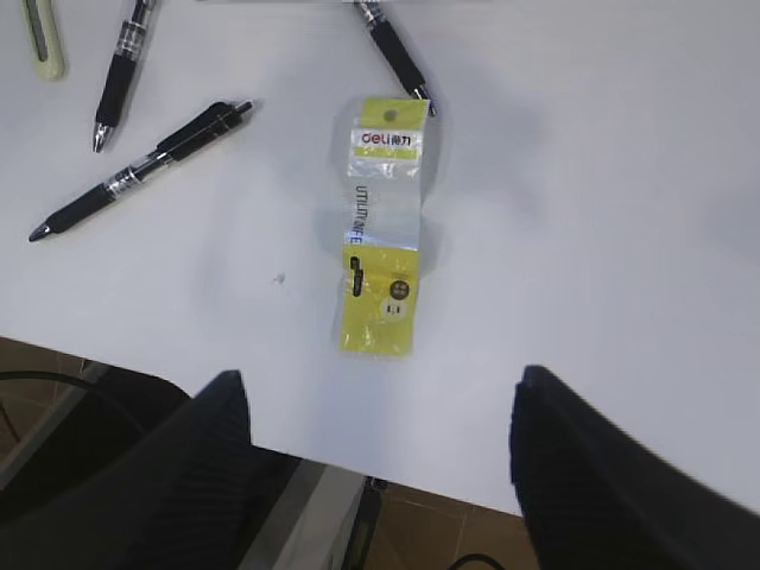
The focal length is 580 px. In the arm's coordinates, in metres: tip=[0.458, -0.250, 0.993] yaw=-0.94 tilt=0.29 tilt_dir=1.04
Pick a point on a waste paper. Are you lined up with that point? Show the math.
Waste paper: pixel (382, 244)
Going straight down, the gripper lands at: (410, 255)
Offset right in the image ≈ -0.014 m
Offset up in the image ≈ 0.006 m
Image right, in the arm's axes = (cos(yaw), sin(yaw)) = (cos(-0.94), sin(-0.94)) = (0.590, -0.808)
Image up, in the arm's axes = (-sin(yaw), cos(yaw)) = (0.808, 0.590)
Move = offset right * image right + offset up * image up = -0.014 * (0.590, -0.808) + 0.006 * (0.808, 0.590) = (-0.003, 0.015) m
Target = tip + move = (0.458, -0.250) + (-0.003, 0.015) = (0.455, -0.235) m
Distance to move = sqrt((-0.003)^2 + 0.015^2) = 0.015 m
Lined up (within 0.02 m)? 0.015 < 0.02, so yes
